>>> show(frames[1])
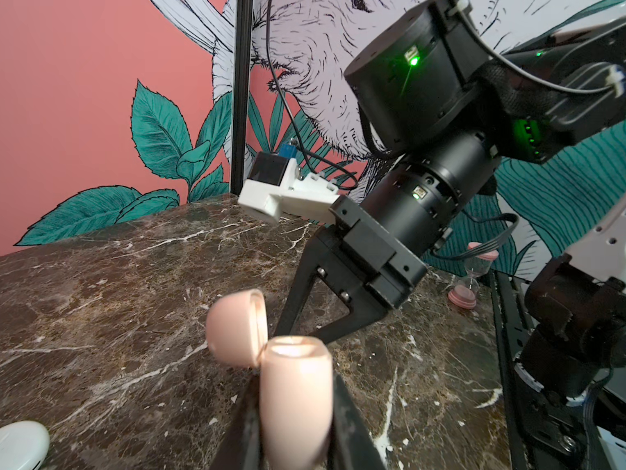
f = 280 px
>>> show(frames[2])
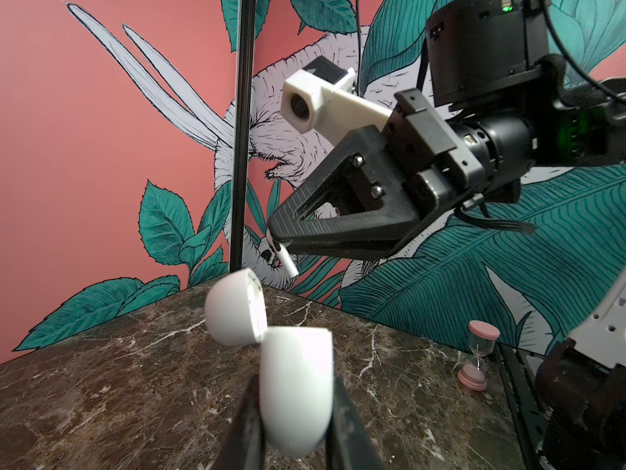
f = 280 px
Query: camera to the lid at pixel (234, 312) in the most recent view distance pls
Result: Approximately 7.7 centimetres.
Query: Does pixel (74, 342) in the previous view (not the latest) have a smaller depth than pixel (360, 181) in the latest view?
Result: No.
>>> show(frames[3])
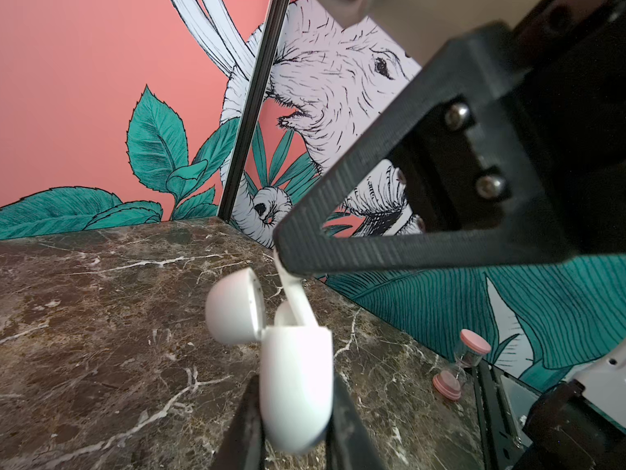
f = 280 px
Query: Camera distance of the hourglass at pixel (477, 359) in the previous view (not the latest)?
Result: Approximately 50.7 centimetres.
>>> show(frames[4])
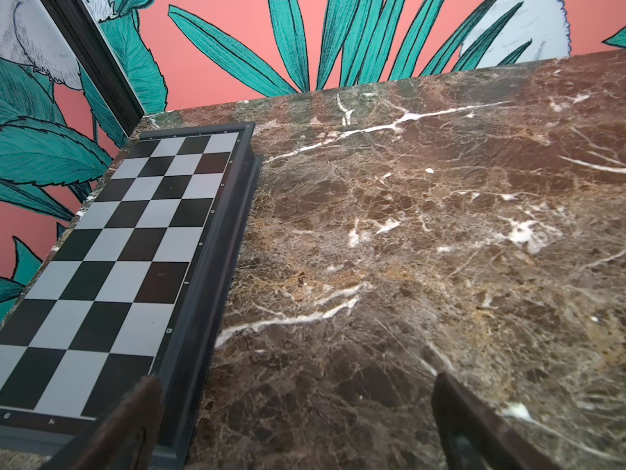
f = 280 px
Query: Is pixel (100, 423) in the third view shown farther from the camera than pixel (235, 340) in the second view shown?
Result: Yes.
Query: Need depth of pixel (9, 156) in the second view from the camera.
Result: Approximately 40.1 centimetres.
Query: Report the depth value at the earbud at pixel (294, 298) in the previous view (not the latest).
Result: Approximately 8.6 centimetres.
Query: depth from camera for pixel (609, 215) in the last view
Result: Approximately 21.0 centimetres.
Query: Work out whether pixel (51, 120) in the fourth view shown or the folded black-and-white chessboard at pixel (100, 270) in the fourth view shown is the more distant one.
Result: Pixel (51, 120) in the fourth view shown.
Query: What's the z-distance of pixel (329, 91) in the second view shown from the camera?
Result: Approximately 19.6 centimetres.
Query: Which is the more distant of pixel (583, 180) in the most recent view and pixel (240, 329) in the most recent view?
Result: Pixel (583, 180) in the most recent view.
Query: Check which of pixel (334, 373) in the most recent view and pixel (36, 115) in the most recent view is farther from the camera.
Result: Pixel (36, 115) in the most recent view.
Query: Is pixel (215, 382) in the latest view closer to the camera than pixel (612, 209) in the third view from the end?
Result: Yes.
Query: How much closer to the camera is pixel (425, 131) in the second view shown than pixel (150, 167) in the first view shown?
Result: 48.9 centimetres.
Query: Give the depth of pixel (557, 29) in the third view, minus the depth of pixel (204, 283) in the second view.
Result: -68.5 centimetres.
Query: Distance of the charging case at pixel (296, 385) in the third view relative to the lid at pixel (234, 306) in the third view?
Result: Approximately 2.5 centimetres.
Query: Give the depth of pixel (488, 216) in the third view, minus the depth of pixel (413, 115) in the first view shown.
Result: -8.3 centimetres.
